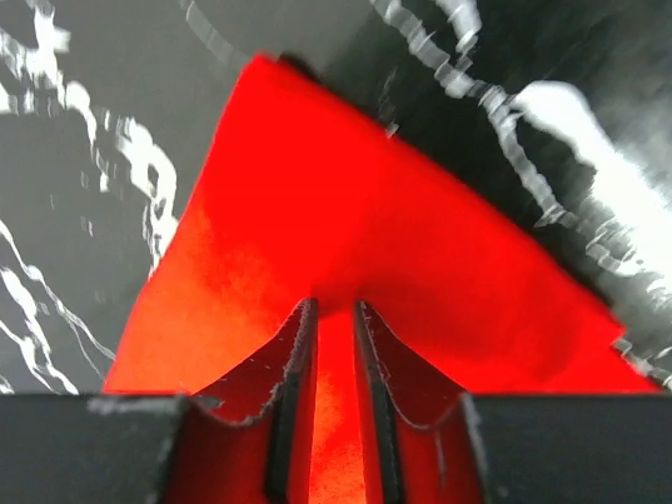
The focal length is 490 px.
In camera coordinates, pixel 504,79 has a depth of 11.4 cm.
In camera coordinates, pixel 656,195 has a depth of 11.1 cm.
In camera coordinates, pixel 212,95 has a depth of 14.4 cm.
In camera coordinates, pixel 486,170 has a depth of 12.3 cm.
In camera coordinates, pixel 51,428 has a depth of 3.3 cm.
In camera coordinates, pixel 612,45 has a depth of 10.4 cm.
